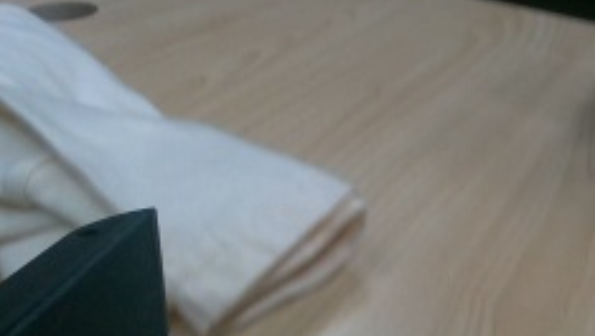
Q1. Is pixel <49, 118> nearer than 0.4 m to the camera or not?
A1. yes

Q2. In this picture, how far from the camera is pixel <258, 283>, in meters? Leave out the unit.
A2. 0.166

Q3. Figure out whether pixel <275, 141> or pixel <268, 276> is nearer the camera.
A3. pixel <268, 276>

Q4. camera to pixel <558, 291> distance pls
In meters, please. Leave out the unit.
A4. 0.184

Q5. Pixel <471, 6> is how far from the camera, in meters? Leave out the unit.
A5. 0.464

Q6. Now find how far pixel <275, 141> is from pixel <471, 6>. In meters, please. Leave out the unit.
A6. 0.278

